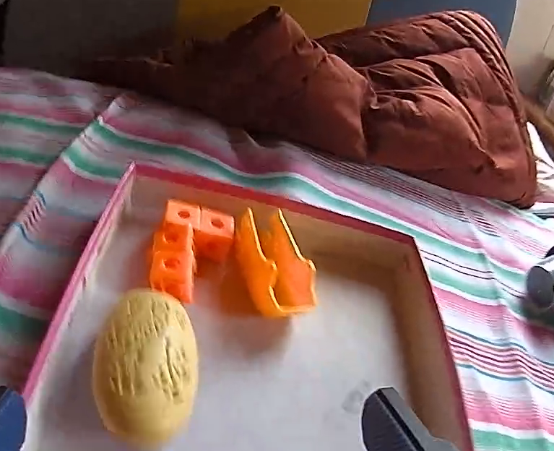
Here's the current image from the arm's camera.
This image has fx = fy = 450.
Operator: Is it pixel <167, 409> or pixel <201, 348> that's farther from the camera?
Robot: pixel <201, 348>
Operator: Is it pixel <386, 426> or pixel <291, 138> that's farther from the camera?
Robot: pixel <291, 138>
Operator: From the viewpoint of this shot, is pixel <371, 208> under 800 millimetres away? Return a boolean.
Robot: true
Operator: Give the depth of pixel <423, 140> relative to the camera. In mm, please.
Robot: 420 millimetres
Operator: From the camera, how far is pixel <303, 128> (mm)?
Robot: 389 millimetres
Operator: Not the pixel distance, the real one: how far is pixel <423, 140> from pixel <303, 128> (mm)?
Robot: 126 millimetres
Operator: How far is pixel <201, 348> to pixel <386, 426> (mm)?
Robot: 126 millimetres
